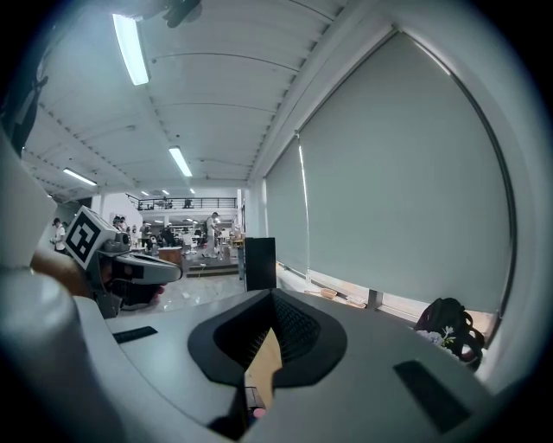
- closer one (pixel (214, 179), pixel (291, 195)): pixel (291, 195)
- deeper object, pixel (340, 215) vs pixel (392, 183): pixel (340, 215)
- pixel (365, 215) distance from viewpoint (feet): 3
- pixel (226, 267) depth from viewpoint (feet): 12
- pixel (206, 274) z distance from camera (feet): 11
